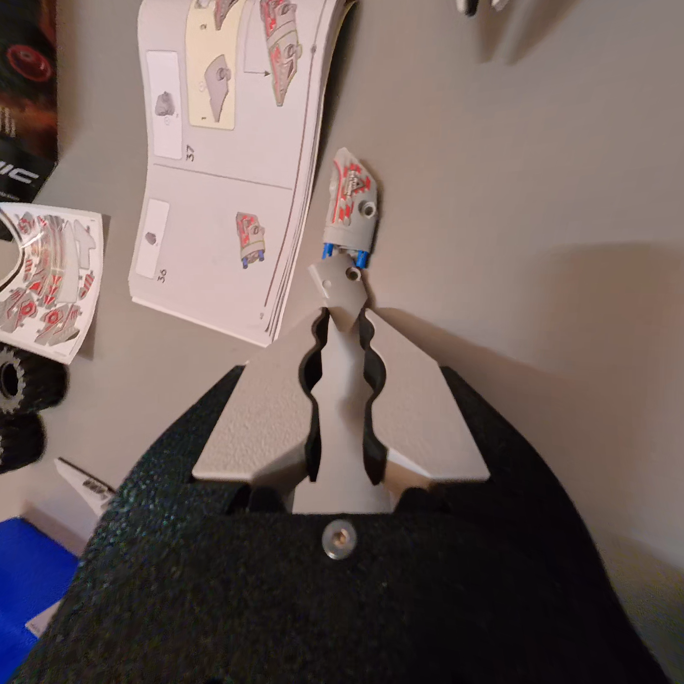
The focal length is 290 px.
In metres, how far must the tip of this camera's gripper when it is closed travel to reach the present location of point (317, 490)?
0.104

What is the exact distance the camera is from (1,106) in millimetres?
204

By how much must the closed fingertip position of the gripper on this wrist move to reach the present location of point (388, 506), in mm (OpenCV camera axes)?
(25, 104, 3)

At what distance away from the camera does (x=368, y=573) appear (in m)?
0.046

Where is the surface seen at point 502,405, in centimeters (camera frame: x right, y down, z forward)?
(7.6, 3.0, 13.6)

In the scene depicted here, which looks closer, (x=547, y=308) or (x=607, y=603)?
(x=607, y=603)

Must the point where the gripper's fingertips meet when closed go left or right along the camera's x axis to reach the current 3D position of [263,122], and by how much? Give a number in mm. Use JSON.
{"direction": "left", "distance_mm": 44}

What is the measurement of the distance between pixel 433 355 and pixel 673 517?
11.3 centimetres

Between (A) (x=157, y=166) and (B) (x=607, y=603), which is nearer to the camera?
(B) (x=607, y=603)

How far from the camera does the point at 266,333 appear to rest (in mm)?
176

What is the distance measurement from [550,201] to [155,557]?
0.177m

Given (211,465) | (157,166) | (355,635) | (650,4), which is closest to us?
(355,635)

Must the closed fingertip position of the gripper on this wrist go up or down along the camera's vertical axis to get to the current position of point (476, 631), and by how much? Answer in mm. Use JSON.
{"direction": "down", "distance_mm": 55}

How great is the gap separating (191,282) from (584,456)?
237 mm

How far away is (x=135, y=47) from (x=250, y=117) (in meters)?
0.131

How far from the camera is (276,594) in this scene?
0.044 metres

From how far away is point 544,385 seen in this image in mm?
130

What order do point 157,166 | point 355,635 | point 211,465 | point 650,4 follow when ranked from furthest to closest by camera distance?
point 157,166
point 650,4
point 211,465
point 355,635

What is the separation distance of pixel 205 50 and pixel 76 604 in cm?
23.7

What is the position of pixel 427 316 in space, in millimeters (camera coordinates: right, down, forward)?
(43, -13, 146)

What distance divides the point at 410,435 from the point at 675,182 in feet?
0.487

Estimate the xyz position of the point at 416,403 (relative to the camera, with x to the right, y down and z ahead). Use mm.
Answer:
(21, 18, 82)

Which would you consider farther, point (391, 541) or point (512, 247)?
point (512, 247)

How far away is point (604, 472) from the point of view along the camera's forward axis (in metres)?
0.123

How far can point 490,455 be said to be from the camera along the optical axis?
68mm

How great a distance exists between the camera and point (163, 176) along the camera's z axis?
196 mm

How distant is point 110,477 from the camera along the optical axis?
0.227m
